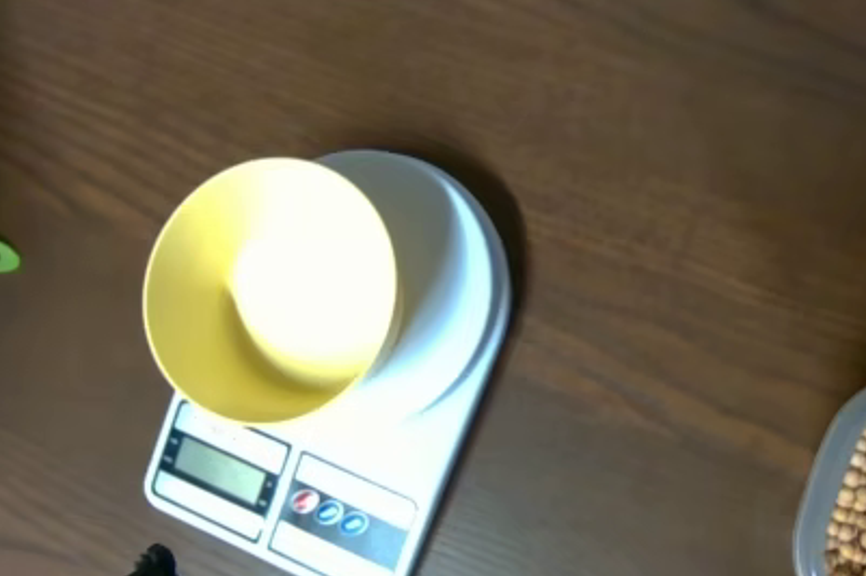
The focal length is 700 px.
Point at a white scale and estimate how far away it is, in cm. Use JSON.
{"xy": [314, 490], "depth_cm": 35.6}
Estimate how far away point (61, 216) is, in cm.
41.5
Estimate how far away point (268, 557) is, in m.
0.362
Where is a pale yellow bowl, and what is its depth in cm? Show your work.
Position in the image: (271, 283)
Opposite edges: (212, 178), (325, 403)
Span in the image = √((325 - 212)² + (403 - 178)²) = 252 px
True span ≈ 11.4 cm
Distance = focal length · true span / span in the image = 700 · 11.4 / 252 = 31.7 cm
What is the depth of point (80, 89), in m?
0.423
